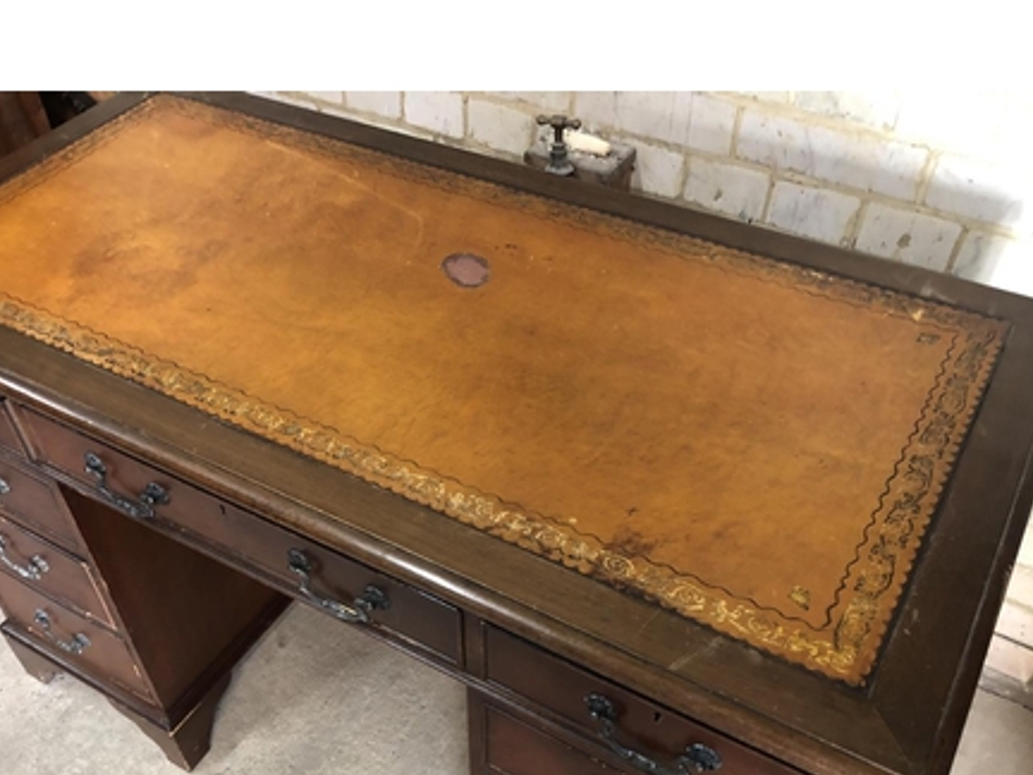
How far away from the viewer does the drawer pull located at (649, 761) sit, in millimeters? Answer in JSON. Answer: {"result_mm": 1132}
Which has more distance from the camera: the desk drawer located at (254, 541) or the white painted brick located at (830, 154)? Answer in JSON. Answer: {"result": "white painted brick"}
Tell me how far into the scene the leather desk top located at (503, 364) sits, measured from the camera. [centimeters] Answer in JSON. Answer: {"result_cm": 127.4}
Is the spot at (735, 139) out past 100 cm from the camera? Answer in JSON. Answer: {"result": true}
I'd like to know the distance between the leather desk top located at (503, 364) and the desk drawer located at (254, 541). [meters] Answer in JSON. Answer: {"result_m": 0.282}
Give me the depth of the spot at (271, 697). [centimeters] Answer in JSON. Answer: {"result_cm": 195.4}
